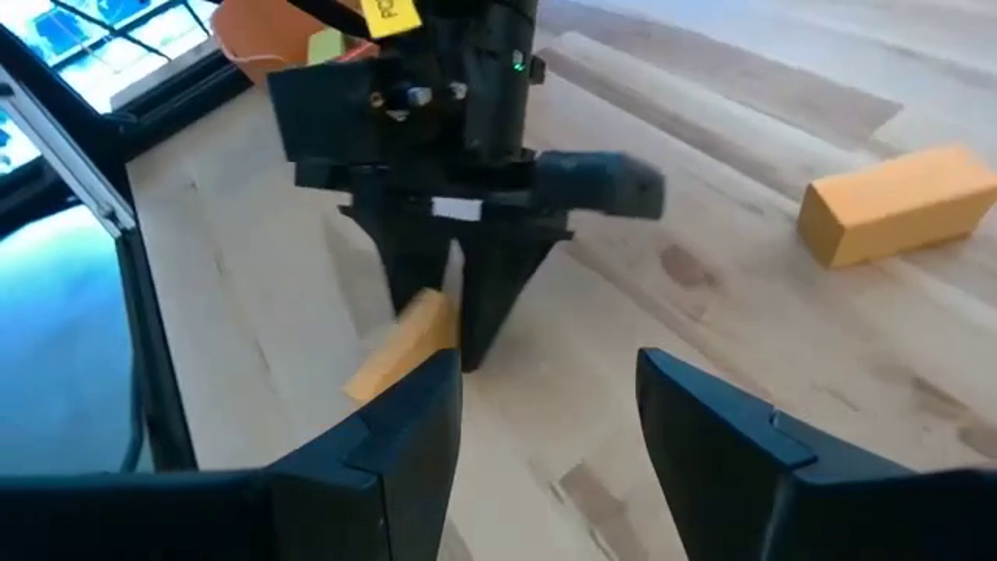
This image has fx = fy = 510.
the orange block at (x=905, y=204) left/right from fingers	Right by 14.8 centimeters
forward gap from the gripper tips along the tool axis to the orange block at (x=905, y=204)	10.5 centimeters
